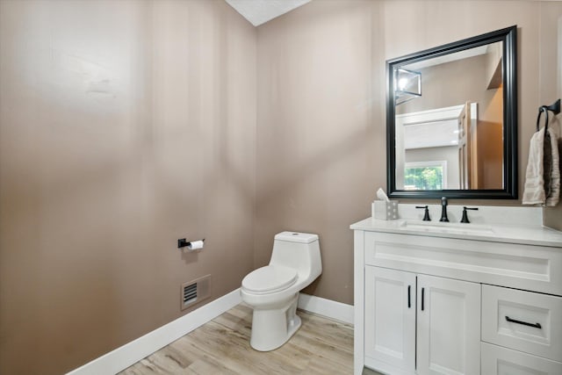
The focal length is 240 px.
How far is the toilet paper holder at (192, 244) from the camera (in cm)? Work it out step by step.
Opposite edges: (177, 243), (204, 245)
Physical size ≈ 20.0 cm
Size in pixels = √((204 − 177)² + (245 − 243)²) = 27 px
Depth = focal length × physical size ÷ size in pixels = 240 × 20.0 ÷ 27 = 177.8 cm
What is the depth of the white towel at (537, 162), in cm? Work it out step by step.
Opposite edges: (543, 127), (538, 205)
Physical size ≈ 39.2 cm
Size in pixels = √((543 − 538)² + (205 − 127)²) = 78 px
Depth = focal length × physical size ÷ size in pixels = 240 × 39.2 ÷ 78 = 120.6 cm
